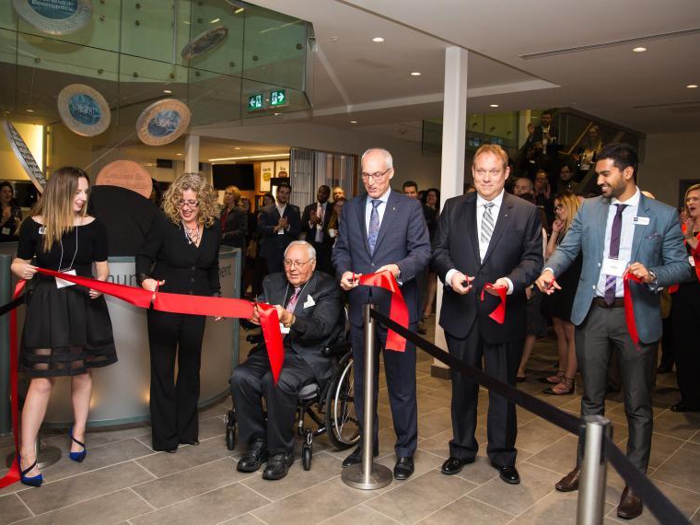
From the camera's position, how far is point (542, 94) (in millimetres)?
8358

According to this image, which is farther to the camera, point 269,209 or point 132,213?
point 269,209

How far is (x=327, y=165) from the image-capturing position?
44.9 ft

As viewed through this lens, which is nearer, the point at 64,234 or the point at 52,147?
the point at 64,234

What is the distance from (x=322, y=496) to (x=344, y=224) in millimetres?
1452

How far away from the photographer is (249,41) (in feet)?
20.0

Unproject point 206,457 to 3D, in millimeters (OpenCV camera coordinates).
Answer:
(-831, 1131, 3614)

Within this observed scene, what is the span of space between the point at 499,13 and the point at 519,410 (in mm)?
3156

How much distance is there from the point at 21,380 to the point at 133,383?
2.53ft

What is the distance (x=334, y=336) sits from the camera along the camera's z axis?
3.61m

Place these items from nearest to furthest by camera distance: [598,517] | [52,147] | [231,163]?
[598,517], [52,147], [231,163]

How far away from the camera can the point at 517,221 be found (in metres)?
3.31

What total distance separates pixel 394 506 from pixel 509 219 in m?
1.58

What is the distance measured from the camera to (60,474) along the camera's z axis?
3316mm

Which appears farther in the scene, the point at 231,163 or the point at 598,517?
the point at 231,163

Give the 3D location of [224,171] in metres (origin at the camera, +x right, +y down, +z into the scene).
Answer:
(-3.52, -2.54, 17.42)

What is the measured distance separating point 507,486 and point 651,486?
2150 mm

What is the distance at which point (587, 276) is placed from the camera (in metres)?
3.09

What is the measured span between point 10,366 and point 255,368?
1.40 metres

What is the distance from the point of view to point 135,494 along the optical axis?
10.2 feet

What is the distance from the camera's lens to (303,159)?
43.4 feet

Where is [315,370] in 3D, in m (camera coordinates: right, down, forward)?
(-0.19, 0.61, 3.49)

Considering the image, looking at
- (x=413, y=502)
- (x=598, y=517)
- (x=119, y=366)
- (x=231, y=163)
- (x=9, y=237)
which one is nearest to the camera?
(x=598, y=517)
